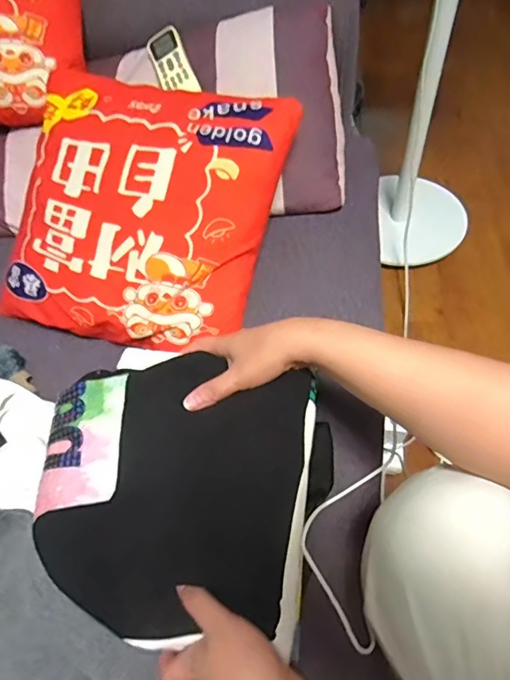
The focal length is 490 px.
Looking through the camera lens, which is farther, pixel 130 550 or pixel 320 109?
pixel 320 109

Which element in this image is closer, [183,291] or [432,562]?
[432,562]

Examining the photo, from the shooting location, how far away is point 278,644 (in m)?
0.376

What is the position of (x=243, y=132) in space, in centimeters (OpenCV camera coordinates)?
(-1.4, -24.3, 58.7)

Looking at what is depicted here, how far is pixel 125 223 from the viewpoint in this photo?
60.3 centimetres

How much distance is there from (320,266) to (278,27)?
0.350 m

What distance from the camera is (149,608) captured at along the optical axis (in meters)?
0.380

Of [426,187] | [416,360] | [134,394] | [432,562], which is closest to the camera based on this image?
[432,562]

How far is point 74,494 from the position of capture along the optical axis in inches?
16.68

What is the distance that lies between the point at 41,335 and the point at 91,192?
0.687 feet

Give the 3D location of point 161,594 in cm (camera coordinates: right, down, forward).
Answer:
(-7.4, 20.3, 38.4)

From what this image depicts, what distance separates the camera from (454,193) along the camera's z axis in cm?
133.8

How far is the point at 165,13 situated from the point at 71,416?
0.632m

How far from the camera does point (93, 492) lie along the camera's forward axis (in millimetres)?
420

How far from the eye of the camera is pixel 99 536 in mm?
396

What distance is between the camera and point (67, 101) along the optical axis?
66.2 centimetres

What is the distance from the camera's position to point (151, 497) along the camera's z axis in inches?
16.96

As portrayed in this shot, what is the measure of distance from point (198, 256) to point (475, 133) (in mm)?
1253

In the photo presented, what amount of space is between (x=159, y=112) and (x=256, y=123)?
133 millimetres

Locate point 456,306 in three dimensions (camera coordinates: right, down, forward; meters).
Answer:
(0.478, -0.079, 1.163)

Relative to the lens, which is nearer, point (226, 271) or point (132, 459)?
point (132, 459)

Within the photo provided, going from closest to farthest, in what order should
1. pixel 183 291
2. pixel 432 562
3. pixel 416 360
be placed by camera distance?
pixel 432 562
pixel 416 360
pixel 183 291

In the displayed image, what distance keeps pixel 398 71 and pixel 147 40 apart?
1119 millimetres
